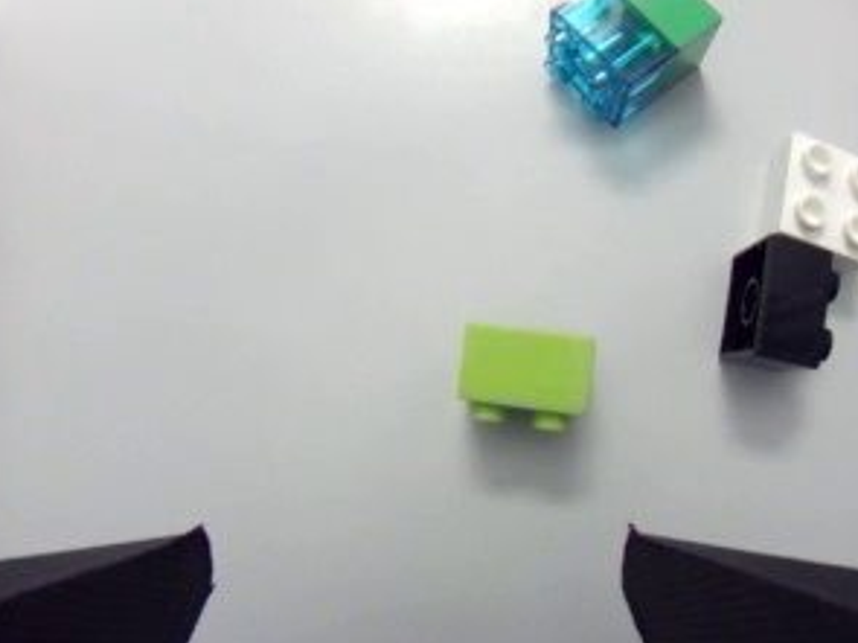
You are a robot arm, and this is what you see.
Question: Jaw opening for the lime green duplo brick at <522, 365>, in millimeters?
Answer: roughly 19 mm

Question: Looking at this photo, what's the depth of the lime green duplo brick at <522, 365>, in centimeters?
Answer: roughly 15.5 cm

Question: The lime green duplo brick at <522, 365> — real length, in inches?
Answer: roughly 1.2 in

